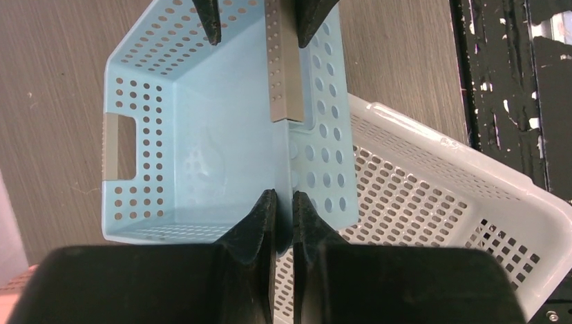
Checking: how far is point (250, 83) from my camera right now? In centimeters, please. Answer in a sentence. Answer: The range from the camera to point (250, 83) is 27.8 centimeters.
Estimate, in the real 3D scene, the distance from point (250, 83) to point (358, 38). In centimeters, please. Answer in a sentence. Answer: The actual distance between point (250, 83) and point (358, 38) is close to 15.2 centimeters.
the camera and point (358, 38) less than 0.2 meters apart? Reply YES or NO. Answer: NO
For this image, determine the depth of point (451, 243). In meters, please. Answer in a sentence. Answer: Point (451, 243) appears at a camera distance of 0.350 meters.
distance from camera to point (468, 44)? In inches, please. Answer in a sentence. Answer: From where the picture was taken, point (468, 44) is about 12.6 inches away.
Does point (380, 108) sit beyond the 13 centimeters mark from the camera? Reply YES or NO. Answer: YES
